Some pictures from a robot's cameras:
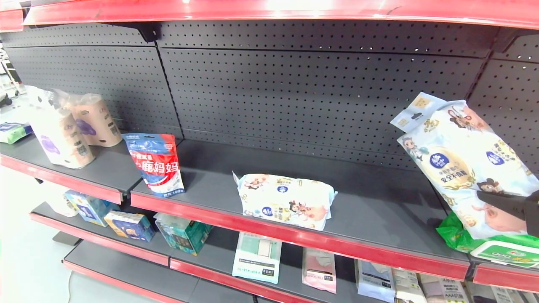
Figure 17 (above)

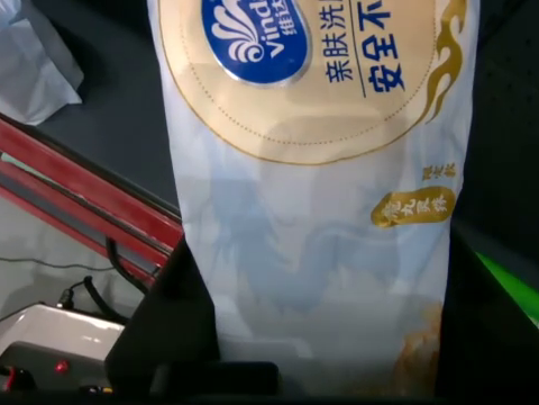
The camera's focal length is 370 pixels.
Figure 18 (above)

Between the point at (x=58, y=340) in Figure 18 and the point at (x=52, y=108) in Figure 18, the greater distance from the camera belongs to the point at (x=58, y=340) in Figure 18.
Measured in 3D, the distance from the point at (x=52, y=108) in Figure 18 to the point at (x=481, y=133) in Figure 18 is 17 inches.
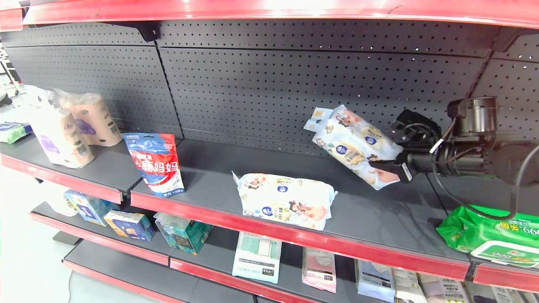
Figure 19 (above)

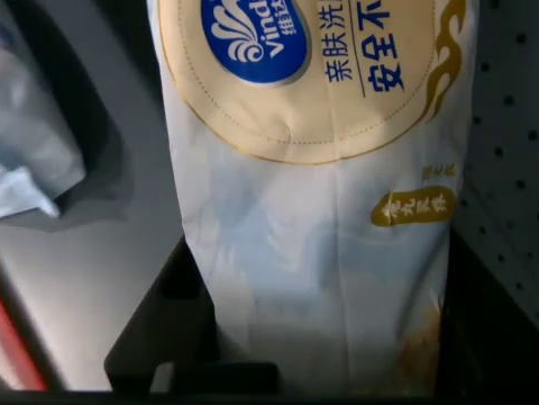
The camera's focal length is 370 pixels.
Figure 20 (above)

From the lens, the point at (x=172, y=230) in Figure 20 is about 10 inches away.
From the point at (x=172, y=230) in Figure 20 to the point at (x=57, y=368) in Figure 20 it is 4 inches.
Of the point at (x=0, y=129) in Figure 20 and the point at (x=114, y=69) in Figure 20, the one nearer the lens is the point at (x=0, y=129) in Figure 20.
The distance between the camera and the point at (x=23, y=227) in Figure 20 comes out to 10 inches.
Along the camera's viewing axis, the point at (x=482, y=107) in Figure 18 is 17 inches out.
